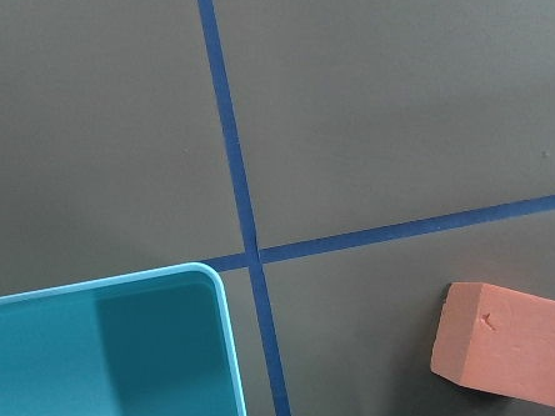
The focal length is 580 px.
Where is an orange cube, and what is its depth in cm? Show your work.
Pixel: (506, 342)
Edge pixels: (496, 392), (519, 292)
Size in the image = sqrt((519 - 496)^2 + (392 - 292)^2) = 103 px
Actual size ≈ 5.9 cm
Depth = focal length * actual size / size in the image = 580 * 5.9 / 103 = 33.2 cm
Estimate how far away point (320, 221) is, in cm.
39.0
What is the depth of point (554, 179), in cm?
39.4
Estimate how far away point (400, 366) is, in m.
0.391
